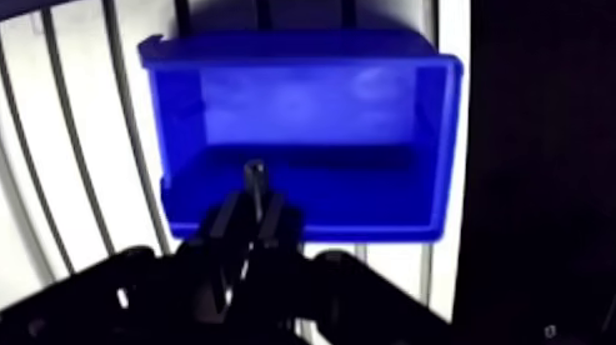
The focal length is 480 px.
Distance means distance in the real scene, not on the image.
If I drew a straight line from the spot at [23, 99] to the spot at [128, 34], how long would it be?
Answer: 10.4cm
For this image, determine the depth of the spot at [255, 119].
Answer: 30.6cm
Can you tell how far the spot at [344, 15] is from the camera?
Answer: 28.0cm
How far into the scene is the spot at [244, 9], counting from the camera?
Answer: 27.4cm
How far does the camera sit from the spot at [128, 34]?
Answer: 28.2cm
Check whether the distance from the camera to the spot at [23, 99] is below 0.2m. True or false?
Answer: False
